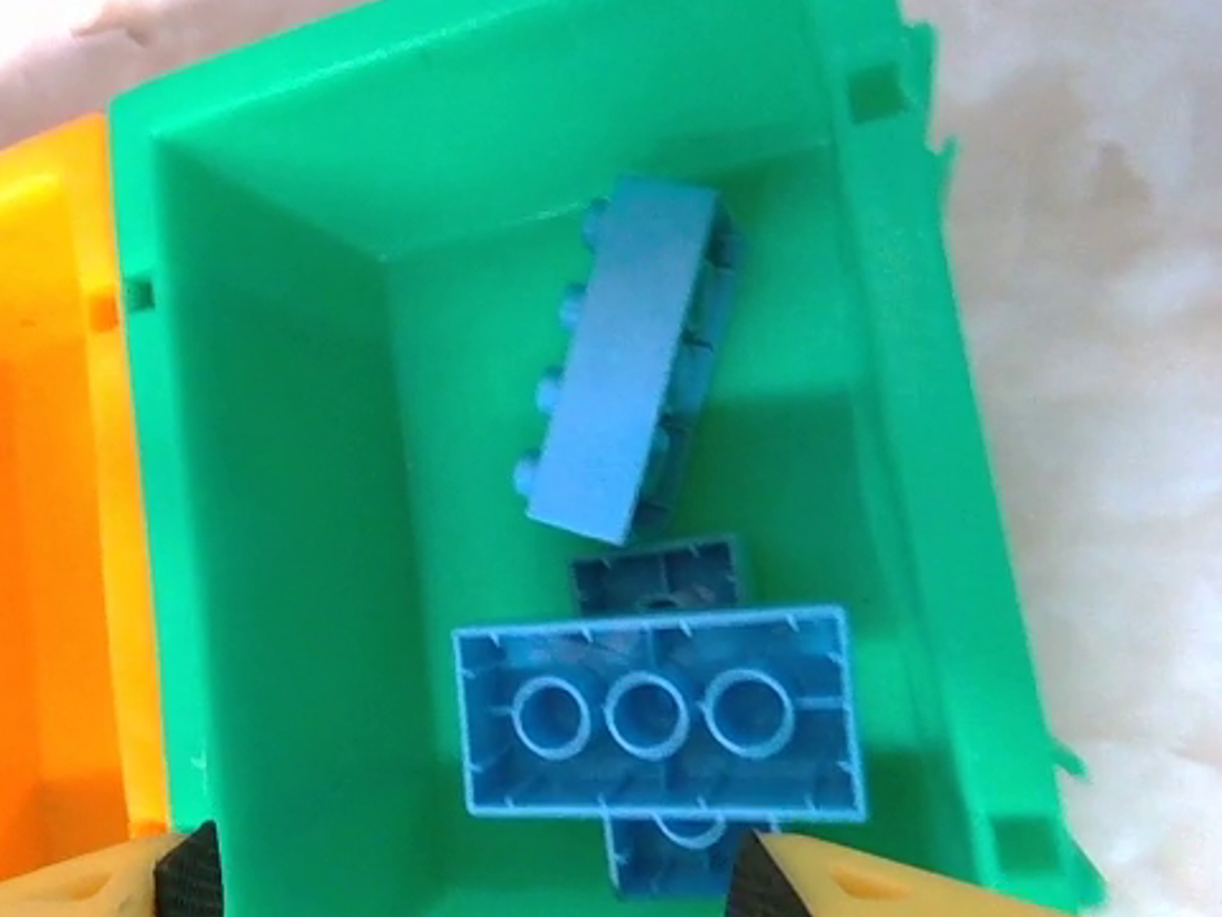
Q: Sliding a ruler held flat across the picture from its top edge downward, which of the blue lego at (627, 396) or the blue brick at (696, 574) does the ruler reach first?
A: the blue lego
Q: If you guide a person facing the camera toward the green container at (355, 192) by clock directions, with 12 straight ahead, is it closer to 9 o'clock or 3 o'clock?
A: 3 o'clock
